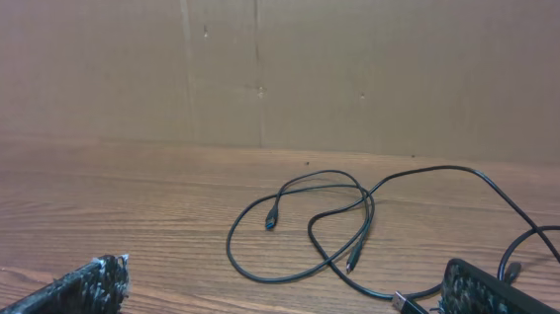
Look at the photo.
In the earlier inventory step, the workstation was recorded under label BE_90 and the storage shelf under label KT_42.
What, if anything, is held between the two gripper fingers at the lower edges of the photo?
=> Nothing visible
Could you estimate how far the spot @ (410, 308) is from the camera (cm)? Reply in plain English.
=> That's 28.9 cm.
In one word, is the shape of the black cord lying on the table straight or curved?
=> Curved
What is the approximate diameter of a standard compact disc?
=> A standard compact disc is approximately 12 centimetres in diameter.
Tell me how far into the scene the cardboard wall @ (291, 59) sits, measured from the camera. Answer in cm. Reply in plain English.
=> About 58.0 cm.
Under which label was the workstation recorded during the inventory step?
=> BE_90
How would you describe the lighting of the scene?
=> Even, with no harsh shadows
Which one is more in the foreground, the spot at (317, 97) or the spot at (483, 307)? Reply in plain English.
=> The spot at (483, 307) is closer to the camera.
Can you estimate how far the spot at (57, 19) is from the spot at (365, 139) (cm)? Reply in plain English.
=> My estimate is 65.6 cm.
